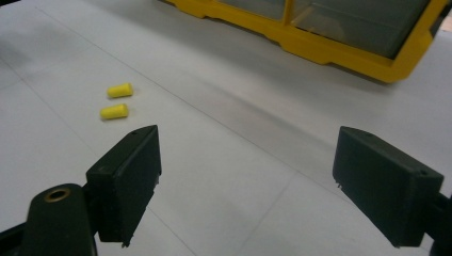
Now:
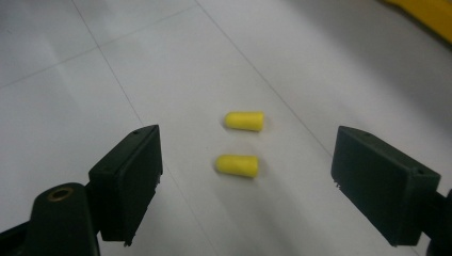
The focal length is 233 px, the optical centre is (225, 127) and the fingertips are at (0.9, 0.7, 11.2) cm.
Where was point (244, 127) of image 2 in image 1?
[119, 94]
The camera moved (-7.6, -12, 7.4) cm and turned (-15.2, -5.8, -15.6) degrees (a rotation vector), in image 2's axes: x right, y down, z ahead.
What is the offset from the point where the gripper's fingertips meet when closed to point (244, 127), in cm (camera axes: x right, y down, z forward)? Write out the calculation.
Same point in image 1: (119, 94)
Lens distortion: small
Corrected for the turn = (119, 94) rotated by (15.2, 5.8, 15.6) degrees = (160, 4)
Parallax in y = 4 − 127 = -123 px
Pixels from centre = 4 − 127 = -123 px
Depth = (focal length × move down − pixels from centre × move ahead) / parallax = (233 × (-12) − (-123) × 7.4) / (-123) = (-2796 − (-910.2)) / (-123) = -1885.8 / (-123) = 15.3 cm
Right of the camera = (x − centre x) × depth / focal length = (244 − 225) × 15.3 / 233 = 1.2 cm
Down from the camera = (y − centre y) × depth / focal length = (127 − 127) × 15.3 / 233 = 0.0 cm
Offset = (right, down, depth) − fingertips = (1.2, 0.0, 15.3) − (0.9, 0.7, 11.2) = (0.3, -0.7, 4.1) cm
Would closing now pinch that exact spot? no
